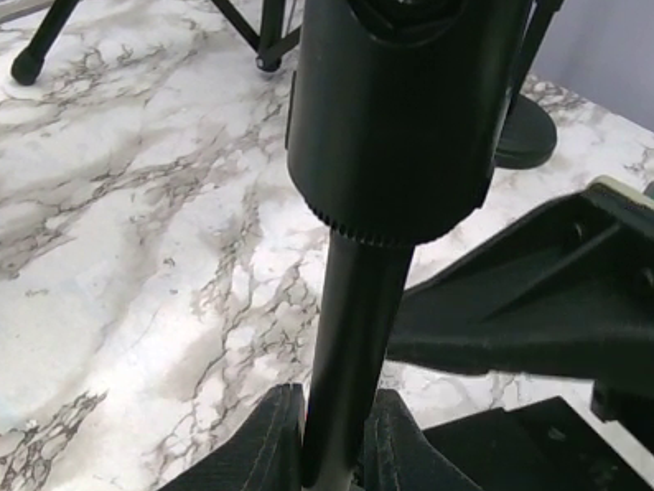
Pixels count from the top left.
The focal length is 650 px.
camera depth of the black microphone at (396, 68): 6 cm
